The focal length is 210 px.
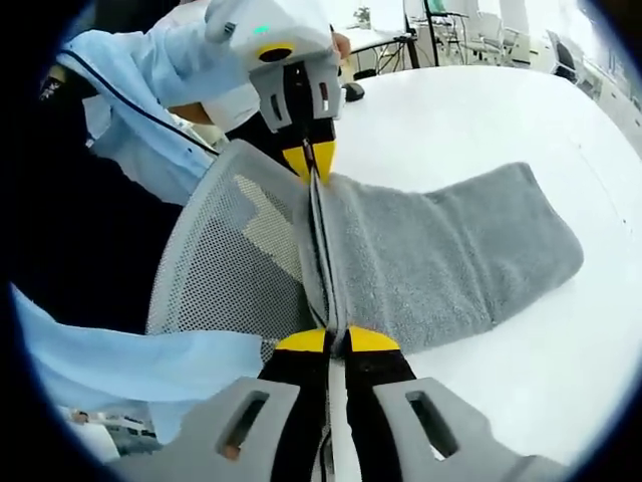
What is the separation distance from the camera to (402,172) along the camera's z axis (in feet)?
1.002

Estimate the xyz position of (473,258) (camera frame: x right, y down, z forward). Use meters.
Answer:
(0.157, 0.027, 0.191)

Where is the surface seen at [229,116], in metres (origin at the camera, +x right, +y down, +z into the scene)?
(-0.307, -0.357, 0.518)

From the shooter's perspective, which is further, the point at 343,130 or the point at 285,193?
the point at 343,130

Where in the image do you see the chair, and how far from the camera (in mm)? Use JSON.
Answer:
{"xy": [236, 271], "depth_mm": 217}

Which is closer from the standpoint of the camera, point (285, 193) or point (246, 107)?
point (285, 193)

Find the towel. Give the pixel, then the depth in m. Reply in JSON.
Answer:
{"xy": [441, 262], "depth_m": 0.203}

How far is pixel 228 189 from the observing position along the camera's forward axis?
0.238 m

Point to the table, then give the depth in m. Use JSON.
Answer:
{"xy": [483, 121], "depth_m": 0.297}

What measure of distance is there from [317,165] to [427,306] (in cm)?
17.6

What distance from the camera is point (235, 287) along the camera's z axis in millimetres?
208

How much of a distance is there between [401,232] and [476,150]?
0.220 meters

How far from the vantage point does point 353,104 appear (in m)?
0.475

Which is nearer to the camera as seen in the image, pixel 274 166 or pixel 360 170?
pixel 274 166

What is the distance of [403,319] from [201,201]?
0.253 metres

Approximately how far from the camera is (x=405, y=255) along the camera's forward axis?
0.709 ft

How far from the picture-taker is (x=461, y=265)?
194 millimetres

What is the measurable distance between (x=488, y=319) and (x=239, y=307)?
0.865 feet

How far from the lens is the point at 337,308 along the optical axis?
0.121 meters

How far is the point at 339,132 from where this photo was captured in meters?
0.426
